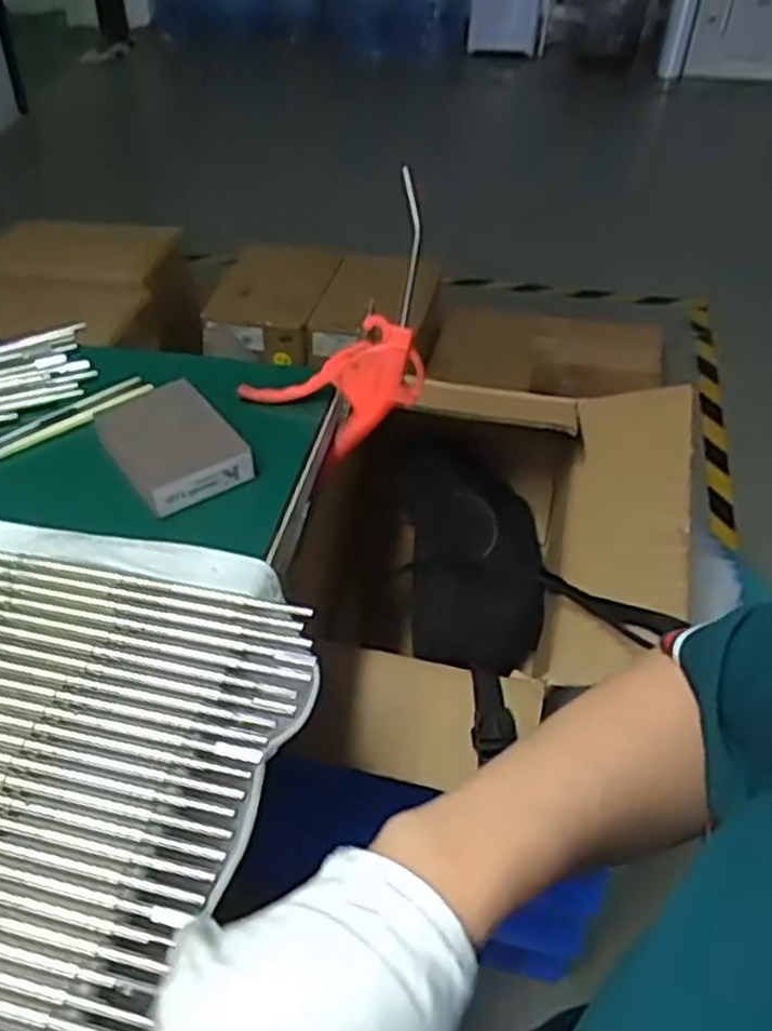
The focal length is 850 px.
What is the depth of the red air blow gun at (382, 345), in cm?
56.9
